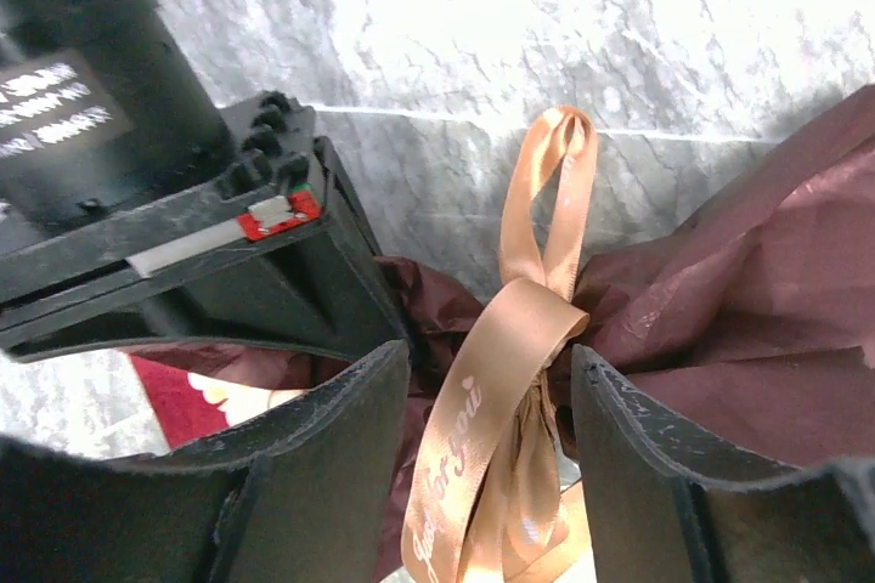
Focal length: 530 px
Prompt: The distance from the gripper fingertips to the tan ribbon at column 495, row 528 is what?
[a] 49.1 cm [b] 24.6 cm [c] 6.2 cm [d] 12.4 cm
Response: [c] 6.2 cm

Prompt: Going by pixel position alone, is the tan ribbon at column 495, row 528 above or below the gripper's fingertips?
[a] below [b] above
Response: [a] below

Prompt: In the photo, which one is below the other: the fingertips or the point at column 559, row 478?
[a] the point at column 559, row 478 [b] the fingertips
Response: [a] the point at column 559, row 478

